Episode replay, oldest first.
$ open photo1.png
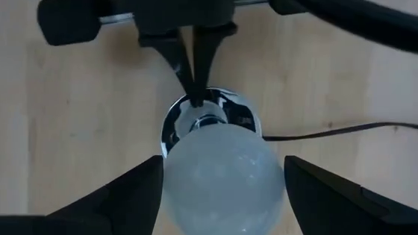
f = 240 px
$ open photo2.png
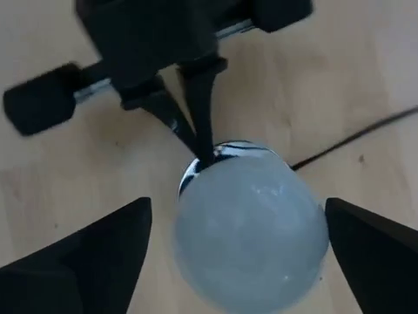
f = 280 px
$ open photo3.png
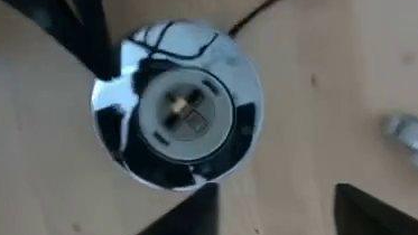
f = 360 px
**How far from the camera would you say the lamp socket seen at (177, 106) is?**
Roughly 8.8 in from the viewpoint.

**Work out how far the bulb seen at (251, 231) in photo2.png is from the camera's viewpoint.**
Estimated at 4.2 in.

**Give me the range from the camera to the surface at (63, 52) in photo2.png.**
I'd say 9.9 in.

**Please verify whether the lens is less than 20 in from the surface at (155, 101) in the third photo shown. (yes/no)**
Yes

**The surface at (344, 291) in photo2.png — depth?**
Depth: 9.7 in.

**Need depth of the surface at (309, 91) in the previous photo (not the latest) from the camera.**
It's 9.8 in away.

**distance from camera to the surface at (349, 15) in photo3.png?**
Roughly 9.6 in from the viewpoint.

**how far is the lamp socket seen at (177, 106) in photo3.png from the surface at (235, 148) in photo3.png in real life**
1.8 in or so.

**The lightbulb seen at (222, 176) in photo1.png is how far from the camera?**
Approximately 4.1 in.

